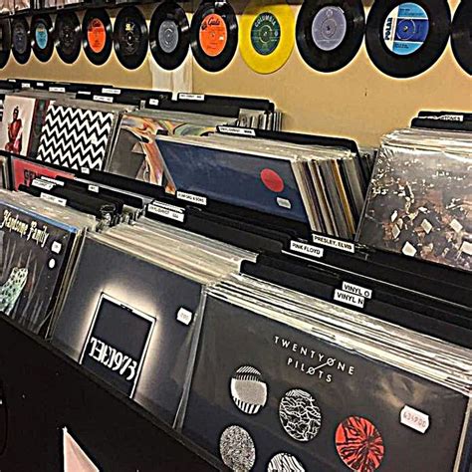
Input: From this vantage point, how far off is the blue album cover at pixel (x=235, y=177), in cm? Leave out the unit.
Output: 182.8
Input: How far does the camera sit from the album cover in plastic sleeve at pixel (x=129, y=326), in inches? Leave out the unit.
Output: 61.1
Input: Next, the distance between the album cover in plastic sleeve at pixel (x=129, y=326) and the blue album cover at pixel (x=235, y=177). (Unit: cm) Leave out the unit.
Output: 41.3
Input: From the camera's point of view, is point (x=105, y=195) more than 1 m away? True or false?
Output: True.
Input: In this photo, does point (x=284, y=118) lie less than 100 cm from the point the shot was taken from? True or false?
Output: False.
